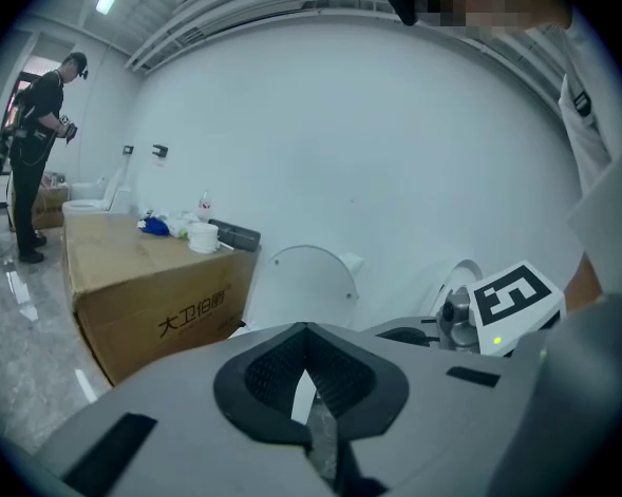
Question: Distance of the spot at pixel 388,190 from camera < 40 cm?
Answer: no

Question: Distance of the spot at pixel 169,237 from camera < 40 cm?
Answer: no

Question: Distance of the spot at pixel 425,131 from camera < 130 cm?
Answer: yes

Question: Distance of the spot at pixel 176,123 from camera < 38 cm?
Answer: no

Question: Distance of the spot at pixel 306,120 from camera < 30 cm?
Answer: no

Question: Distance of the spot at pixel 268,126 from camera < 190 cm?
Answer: yes

